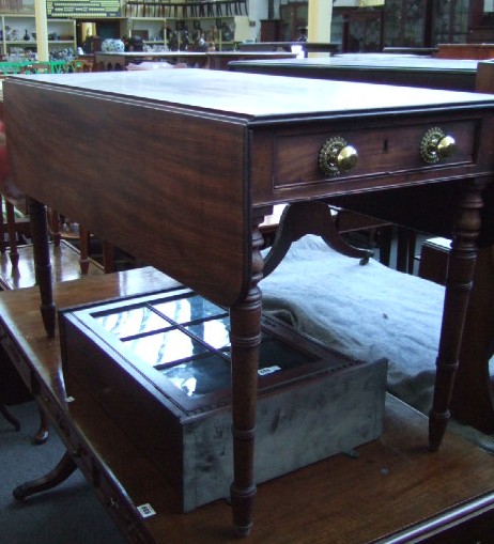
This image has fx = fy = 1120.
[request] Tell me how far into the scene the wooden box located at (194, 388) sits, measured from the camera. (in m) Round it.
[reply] roughly 2.4 m
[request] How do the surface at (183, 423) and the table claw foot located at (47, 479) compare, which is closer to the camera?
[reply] the surface at (183, 423)
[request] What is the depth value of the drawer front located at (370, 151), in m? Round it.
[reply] roughly 2.1 m
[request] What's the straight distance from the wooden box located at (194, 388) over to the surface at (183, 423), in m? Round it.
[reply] roughly 0.2 m
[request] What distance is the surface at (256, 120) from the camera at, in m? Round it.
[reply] roughly 1.9 m
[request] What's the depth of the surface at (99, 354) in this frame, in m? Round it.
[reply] roughly 2.6 m
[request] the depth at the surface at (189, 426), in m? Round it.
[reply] roughly 2.2 m
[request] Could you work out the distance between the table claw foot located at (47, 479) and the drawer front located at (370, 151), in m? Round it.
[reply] roughly 1.6 m
